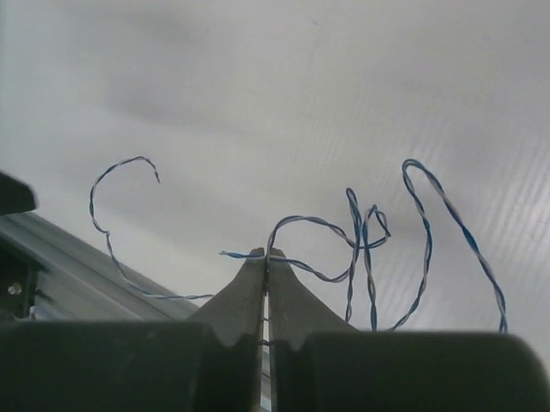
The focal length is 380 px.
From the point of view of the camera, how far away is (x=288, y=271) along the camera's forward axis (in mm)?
118

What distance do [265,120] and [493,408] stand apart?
0.833 ft

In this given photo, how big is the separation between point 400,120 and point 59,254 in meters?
0.349

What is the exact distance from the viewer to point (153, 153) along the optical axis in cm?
31.9

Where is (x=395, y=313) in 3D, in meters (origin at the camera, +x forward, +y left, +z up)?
(0.238, -0.076, -0.068)

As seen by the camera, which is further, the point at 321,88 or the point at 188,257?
the point at 188,257

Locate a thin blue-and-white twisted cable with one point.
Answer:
(364, 243)

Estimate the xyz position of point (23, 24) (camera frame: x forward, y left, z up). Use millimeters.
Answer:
(387, 258, 186)

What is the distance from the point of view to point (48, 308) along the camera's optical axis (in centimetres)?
39.7

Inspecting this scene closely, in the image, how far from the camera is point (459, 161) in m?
0.218

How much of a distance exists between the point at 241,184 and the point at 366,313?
0.126 m

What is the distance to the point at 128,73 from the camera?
0.326 metres

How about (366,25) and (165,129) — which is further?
(165,129)

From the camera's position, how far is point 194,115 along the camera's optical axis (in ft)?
0.976

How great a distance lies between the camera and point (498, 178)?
20.9cm

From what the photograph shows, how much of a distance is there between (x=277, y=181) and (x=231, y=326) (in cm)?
19.8

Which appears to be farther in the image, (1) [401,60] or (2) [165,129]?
(2) [165,129]

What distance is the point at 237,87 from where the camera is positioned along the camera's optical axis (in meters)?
0.279
